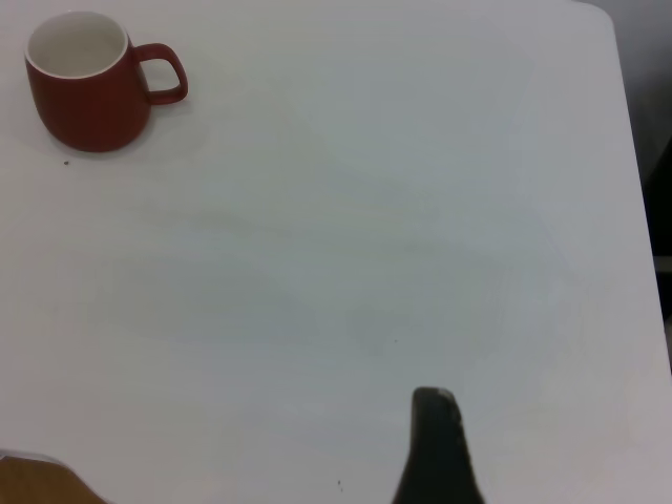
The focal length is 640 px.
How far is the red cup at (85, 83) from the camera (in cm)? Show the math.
Physical span ≈ 10.1 cm
Endpoints: (42, 120), (133, 44)
Span in pixels = √((133 - 42)² + (120 - 44)²) = 119 px
Distance from the camera = focal length × physical span / span in pixels = 640 × 10.1 / 119 = 54.3 cm
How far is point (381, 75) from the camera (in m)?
0.643
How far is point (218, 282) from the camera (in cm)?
51.3
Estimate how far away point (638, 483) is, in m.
0.457
